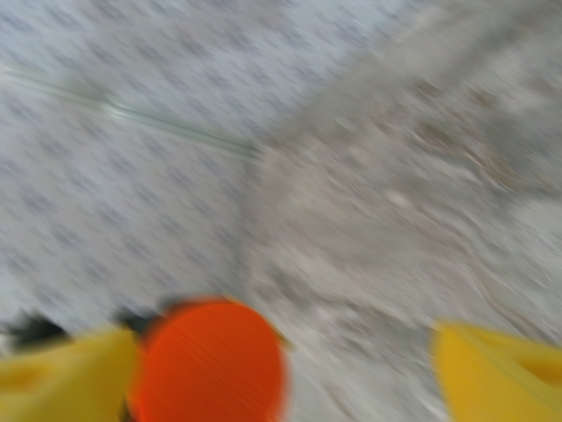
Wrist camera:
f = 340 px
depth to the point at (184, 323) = 12.3 centimeters
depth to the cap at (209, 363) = 11.9 centimeters
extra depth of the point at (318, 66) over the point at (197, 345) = 48.2 centimeters
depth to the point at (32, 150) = 66.7 centimeters
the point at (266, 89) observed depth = 67.6 centimeters
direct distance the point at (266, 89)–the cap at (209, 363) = 63.0 centimeters
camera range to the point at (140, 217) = 74.1 centimeters
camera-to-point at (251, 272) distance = 73.8 centimeters
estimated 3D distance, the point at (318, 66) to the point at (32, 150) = 57.5 centimeters
